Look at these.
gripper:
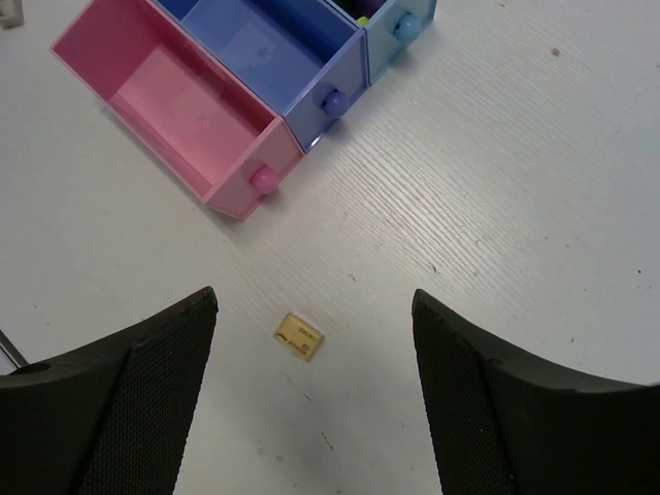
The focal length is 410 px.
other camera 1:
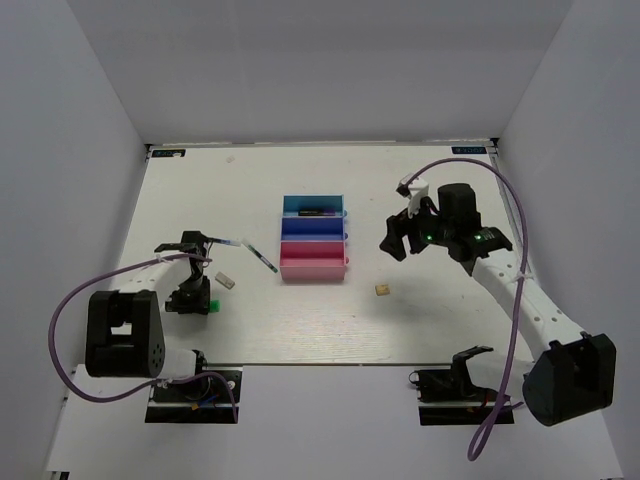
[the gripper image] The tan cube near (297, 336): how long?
3.3 centimetres

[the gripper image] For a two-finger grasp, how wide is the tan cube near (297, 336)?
2.2 centimetres

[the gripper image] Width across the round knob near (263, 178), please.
1.8 centimetres

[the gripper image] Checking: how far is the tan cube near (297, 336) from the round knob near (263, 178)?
11.9 centimetres

